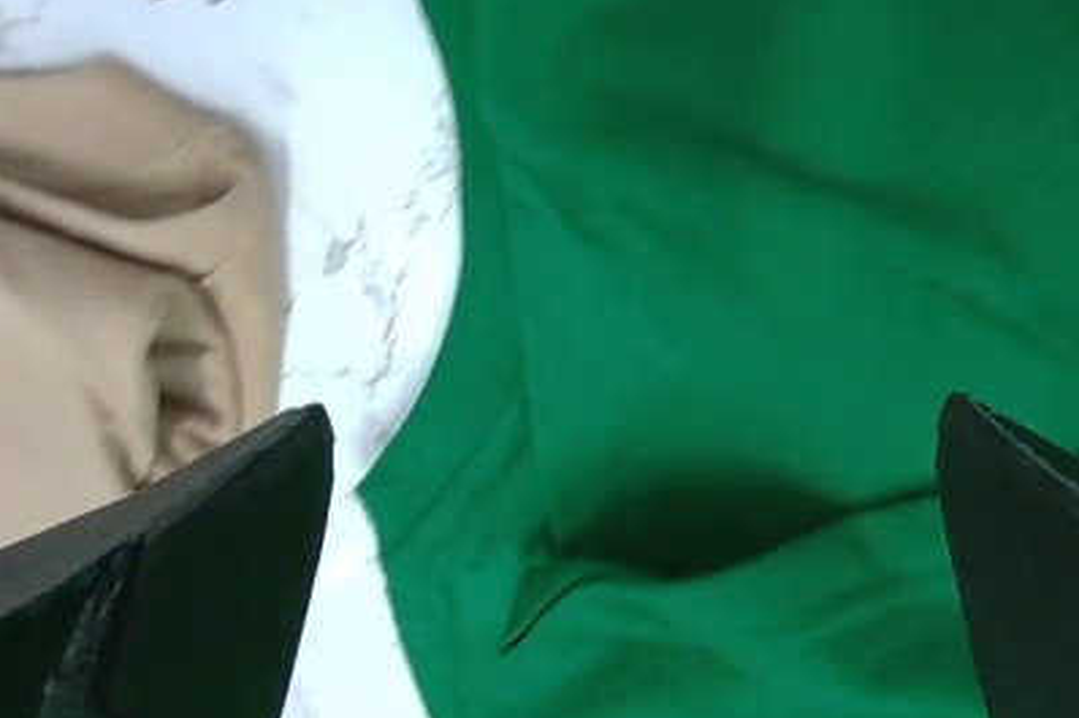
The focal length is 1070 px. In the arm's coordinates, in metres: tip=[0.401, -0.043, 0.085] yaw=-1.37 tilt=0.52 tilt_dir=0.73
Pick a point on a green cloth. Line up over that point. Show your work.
Green cloth: pixel (858, 117)
Spot straight below the gripper: (728, 254)
Error right in the image ≈ 0.023 m
Error up in the image ≈ 0.029 m
Image right, in the arm's axes = (cos(yaw), sin(yaw)) = (cos(-1.37), sin(-1.37)) = (0.199, -0.980)
Image up, in the arm's axes = (-sin(yaw), cos(yaw)) = (0.980, 0.199)
Move = error right × image right + error up × image up = 0.023 × (0.199, -0.980) + 0.029 × (0.980, 0.199) = (0.033, -0.017) m
New position = tip + move = (0.401, -0.043) + (0.033, -0.017) = (0.434, -0.060) m
Distance to move = √(0.033² + (-0.017)²) = 0.037 m
Lined up to begin with (within 0.02 m)? 0.037 ≥ 0.02, so no
